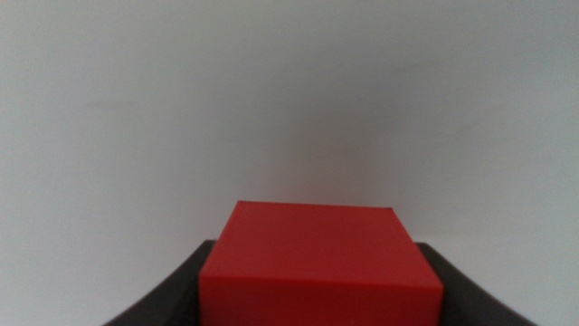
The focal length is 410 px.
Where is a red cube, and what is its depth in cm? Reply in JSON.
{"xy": [317, 265], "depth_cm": 9.2}
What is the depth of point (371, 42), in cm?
14.9
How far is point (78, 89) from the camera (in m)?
0.148
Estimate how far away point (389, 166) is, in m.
0.156
